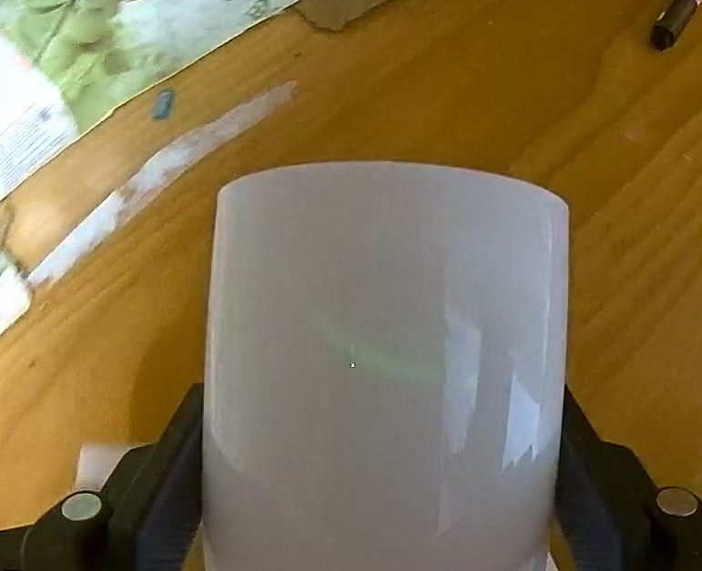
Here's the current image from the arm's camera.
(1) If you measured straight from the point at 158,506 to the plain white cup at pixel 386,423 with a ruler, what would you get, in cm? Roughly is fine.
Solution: 4
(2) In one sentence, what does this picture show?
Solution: A glossy white cup sits between two black gripper fingers above a wooden surface, with a streak of white on the wood and some printed paper in the corner.
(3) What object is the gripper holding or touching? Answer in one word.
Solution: Cup
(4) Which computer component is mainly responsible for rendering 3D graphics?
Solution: The graphics card (GPU)
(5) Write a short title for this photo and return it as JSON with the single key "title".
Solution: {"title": "White Cup Between Gripper Jaws Over a Wooden Table"}
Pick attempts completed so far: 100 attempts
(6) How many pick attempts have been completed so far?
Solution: So far, 100 attempts have been completed.
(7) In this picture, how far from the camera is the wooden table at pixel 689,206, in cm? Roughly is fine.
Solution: 20
